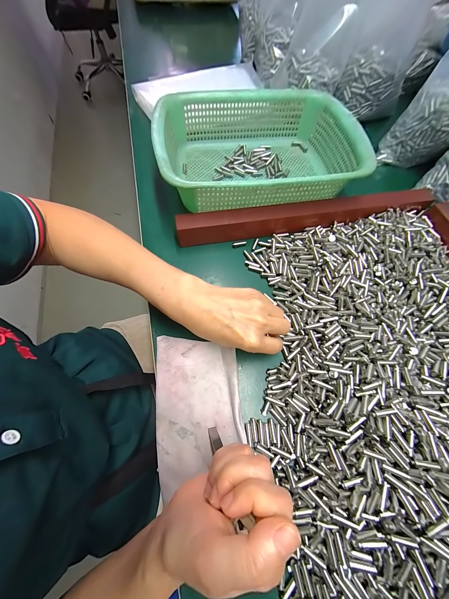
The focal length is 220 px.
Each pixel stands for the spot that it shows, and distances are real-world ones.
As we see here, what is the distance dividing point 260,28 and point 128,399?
2.544 feet

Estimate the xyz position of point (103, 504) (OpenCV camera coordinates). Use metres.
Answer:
(-0.153, 0.260, 0.277)

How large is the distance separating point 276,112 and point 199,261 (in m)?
0.31

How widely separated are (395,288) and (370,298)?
0.05 m

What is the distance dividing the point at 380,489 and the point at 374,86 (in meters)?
0.62

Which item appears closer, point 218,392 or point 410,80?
point 218,392

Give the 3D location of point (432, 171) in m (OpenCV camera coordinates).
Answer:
(0.355, -0.217, 0.372)

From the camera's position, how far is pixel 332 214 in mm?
323

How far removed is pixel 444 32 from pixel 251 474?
899 mm

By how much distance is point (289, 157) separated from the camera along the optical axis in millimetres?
409

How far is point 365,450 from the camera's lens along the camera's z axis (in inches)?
7.58

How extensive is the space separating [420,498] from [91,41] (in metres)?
2.73

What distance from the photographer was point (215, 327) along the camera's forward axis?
0.688 ft

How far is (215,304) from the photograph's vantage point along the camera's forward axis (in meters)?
0.21

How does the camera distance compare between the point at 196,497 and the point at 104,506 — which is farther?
the point at 104,506

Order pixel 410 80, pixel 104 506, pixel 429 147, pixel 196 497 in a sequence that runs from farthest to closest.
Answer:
pixel 410 80
pixel 429 147
pixel 104 506
pixel 196 497

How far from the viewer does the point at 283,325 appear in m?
0.23

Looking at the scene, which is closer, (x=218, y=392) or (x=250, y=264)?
(x=218, y=392)

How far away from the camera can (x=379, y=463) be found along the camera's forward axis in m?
0.19

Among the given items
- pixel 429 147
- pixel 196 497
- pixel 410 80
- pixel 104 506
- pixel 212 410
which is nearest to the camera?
pixel 196 497

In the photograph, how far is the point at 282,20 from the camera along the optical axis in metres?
0.45

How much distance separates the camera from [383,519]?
0.18 m

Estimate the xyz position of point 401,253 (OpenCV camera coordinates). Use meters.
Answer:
(0.234, -0.061, 0.289)
